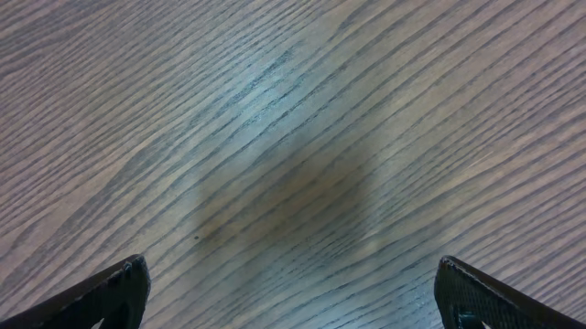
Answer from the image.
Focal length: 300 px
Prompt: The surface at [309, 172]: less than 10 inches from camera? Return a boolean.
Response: True

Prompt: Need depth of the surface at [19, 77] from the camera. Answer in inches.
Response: Around 7 inches.

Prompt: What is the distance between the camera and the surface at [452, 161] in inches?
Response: Close to 7 inches.

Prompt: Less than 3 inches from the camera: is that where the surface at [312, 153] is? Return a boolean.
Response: False

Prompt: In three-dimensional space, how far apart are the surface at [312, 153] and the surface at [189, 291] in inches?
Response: Roughly 4 inches.

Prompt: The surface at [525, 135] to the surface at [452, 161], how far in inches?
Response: Estimated: 2 inches.

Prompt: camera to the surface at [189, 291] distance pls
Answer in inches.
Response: The depth is 7 inches.

